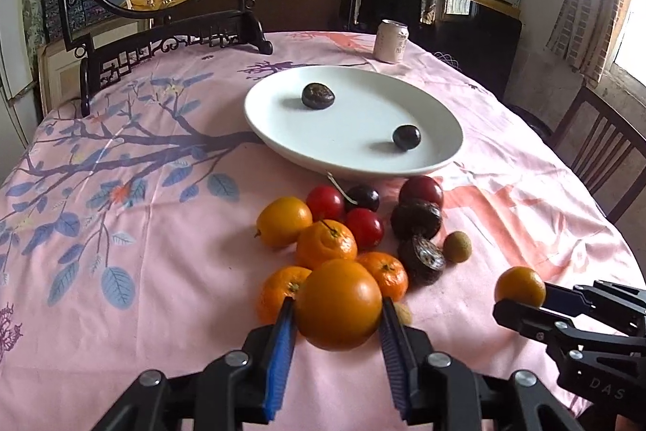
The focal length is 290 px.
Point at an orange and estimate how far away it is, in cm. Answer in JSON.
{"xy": [337, 306], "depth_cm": 10.3}
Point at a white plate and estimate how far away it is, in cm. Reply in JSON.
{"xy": [345, 138], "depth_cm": 31.3}
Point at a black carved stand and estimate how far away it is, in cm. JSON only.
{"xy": [194, 28], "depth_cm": 42.7}
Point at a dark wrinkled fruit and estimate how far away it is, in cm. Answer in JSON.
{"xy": [316, 95], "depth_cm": 33.5}
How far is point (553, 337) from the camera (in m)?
0.12
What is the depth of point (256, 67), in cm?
43.8
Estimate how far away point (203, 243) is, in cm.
21.0
